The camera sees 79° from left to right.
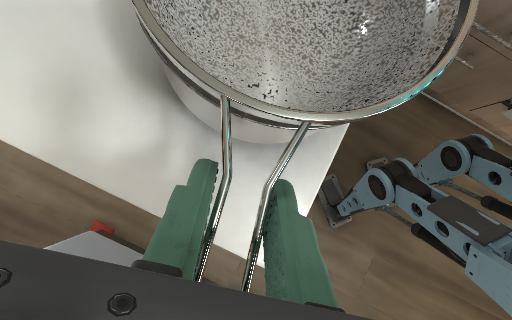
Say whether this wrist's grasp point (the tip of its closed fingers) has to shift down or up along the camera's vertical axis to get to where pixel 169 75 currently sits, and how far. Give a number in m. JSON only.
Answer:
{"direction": "up", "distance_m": 0.069}

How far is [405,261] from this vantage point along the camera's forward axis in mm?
1238

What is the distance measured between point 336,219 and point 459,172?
44.4 cm

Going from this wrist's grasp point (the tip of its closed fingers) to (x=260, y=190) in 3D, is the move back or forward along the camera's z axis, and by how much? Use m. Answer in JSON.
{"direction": "forward", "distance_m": 0.098}

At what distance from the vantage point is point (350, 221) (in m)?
1.215

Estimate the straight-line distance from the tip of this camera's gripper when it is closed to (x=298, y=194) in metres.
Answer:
0.112

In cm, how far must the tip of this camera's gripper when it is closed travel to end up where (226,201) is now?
9.6

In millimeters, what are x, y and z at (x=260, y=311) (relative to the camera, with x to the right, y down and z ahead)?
(1, 30, 61)

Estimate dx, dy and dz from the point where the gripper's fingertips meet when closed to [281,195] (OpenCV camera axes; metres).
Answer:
(0.019, 0.002, -0.017)

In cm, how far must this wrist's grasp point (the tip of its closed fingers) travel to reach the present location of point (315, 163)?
12.2

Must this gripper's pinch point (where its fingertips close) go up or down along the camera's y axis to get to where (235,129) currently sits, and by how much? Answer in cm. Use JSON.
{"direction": "up", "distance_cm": 3.4}

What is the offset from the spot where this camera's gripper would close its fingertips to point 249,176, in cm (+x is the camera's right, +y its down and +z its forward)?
(0.2, 0.0, 9.8)

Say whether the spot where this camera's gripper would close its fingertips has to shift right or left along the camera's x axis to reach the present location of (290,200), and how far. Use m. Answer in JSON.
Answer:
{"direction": "right", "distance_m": 0.022}

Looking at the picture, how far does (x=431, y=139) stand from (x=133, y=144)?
1353mm

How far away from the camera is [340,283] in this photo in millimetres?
1188

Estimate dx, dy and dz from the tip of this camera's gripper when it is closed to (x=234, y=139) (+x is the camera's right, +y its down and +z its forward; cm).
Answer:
(-1.0, -3.0, 9.8)

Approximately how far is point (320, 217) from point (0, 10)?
1114 mm

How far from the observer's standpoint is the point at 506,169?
68.2cm

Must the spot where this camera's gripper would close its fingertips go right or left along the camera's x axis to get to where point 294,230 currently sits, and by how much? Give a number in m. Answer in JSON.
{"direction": "right", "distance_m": 0.021}

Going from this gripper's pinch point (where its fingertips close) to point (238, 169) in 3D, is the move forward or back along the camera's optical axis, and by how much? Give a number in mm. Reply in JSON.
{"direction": "forward", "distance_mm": 97}
